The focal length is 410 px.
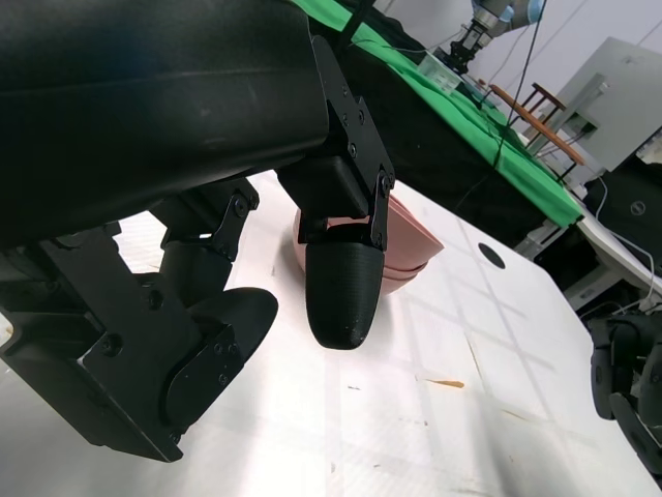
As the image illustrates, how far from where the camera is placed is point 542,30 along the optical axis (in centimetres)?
191.1

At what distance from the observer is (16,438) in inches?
6.51

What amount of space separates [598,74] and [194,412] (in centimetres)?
212.9

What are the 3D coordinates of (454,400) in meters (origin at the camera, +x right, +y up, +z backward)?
(0.101, -0.130, -0.349)

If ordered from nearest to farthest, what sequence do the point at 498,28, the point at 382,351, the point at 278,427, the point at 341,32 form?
the point at 278,427
the point at 382,351
the point at 341,32
the point at 498,28

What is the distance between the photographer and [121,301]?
82 millimetres

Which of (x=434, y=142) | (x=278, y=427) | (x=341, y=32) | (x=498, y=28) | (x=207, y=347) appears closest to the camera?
(x=207, y=347)

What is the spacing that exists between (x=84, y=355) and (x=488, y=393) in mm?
381

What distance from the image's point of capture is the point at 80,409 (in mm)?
87

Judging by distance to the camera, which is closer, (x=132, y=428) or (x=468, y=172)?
(x=132, y=428)

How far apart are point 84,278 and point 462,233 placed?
2.154 feet

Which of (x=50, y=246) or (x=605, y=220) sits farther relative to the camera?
(x=605, y=220)

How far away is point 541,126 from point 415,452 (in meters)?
1.168

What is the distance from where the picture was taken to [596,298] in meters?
1.967

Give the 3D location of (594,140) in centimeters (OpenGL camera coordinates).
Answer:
(106.0, 44.6, -167.3)

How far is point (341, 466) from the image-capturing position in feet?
0.794

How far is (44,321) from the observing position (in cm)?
8.0

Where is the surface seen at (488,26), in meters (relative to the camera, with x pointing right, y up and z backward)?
(0.476, 0.695, -1.272)

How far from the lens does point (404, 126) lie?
3.130 ft

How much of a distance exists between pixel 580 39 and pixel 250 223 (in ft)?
7.333

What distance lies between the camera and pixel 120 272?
0.271ft

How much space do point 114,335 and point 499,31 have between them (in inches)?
60.72

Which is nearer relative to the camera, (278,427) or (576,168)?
(278,427)
